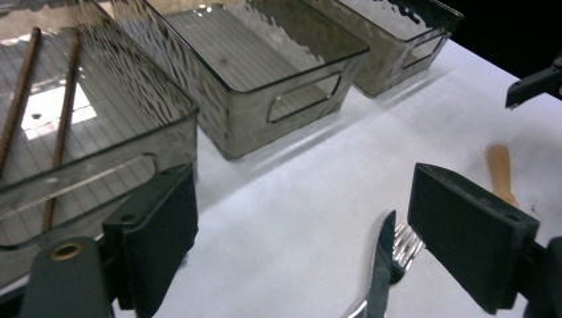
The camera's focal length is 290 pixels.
(1) Is point (434,115) farther from the camera than the fork located at (404,243), or is it the other way around?
Solution: Point (434,115)
(2) From the camera's point of view, how much farther is point (290,194) than point (98,215)?
Solution: 2.7 inches
(3) Work out how far the knife located at (381,264) is from the camera's viewpoint.
Solution: 8.3 inches
